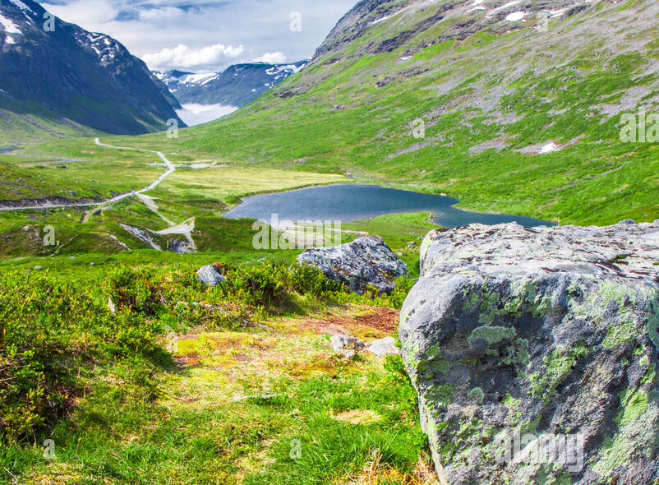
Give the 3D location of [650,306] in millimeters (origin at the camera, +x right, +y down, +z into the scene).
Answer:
(3600, 741, 5907)

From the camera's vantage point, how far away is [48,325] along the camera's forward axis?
33.9 feet

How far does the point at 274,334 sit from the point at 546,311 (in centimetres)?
892

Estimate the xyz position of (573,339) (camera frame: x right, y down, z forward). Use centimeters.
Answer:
(280, 114, 598)

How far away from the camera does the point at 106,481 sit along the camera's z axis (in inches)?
238

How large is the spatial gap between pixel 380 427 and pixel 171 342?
609cm

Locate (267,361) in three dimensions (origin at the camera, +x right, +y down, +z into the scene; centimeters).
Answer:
(-145, 276, 1138)

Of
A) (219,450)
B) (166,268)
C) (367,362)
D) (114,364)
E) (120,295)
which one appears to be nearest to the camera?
(219,450)

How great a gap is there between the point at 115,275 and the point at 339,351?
7070 mm

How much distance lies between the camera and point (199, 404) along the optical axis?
8796mm

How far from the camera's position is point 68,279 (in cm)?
1564

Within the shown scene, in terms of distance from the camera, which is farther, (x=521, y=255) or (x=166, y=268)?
(x=166, y=268)

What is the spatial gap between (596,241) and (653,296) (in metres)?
2.67

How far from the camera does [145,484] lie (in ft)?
20.4

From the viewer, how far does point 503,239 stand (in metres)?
8.35

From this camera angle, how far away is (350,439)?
7259mm

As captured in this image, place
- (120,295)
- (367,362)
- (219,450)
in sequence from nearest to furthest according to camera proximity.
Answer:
(219,450), (367,362), (120,295)

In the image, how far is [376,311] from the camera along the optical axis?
18.9m

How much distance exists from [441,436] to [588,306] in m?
2.33

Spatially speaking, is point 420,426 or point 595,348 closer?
point 595,348

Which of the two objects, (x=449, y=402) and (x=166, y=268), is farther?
(x=166, y=268)

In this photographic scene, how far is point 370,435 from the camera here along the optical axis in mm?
7301

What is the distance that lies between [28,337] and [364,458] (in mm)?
6275
